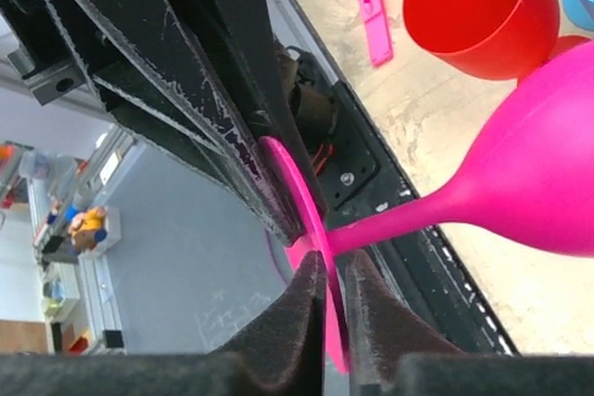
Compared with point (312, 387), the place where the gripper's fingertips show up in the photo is higher.
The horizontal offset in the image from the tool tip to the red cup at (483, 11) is 10 cm to the right.
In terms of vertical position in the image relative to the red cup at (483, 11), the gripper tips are further down.
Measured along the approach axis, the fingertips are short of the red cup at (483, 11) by 25 cm.
